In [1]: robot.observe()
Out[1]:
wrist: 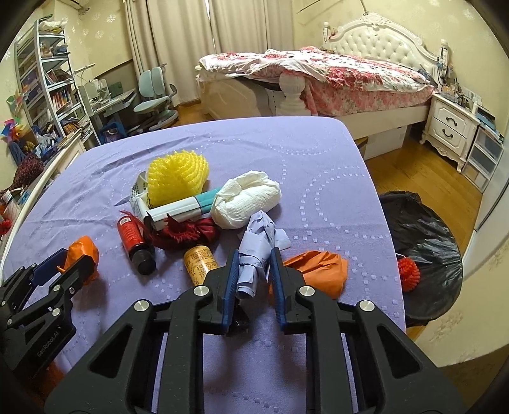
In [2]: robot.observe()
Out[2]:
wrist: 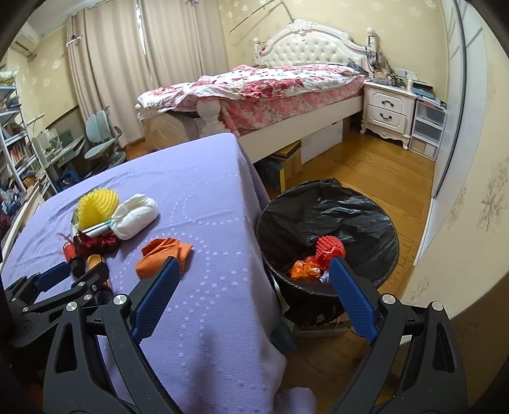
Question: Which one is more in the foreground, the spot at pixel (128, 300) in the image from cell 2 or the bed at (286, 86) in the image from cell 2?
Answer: It looks like the spot at pixel (128, 300) in the image from cell 2 is nearer.

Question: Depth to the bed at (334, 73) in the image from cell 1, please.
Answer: Approximately 61.9 centimetres.

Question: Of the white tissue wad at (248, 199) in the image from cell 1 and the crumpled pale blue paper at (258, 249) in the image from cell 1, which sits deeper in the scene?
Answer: I think the white tissue wad.

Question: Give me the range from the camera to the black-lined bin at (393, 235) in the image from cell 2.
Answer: I'd say 29.4 centimetres.

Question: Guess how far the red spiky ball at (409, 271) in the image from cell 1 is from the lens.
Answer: Roughly 26.4 centimetres.

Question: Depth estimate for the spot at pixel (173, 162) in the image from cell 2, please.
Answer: Looks like 33.2 centimetres.

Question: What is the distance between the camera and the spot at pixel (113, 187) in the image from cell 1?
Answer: Maybe 26.0 centimetres.

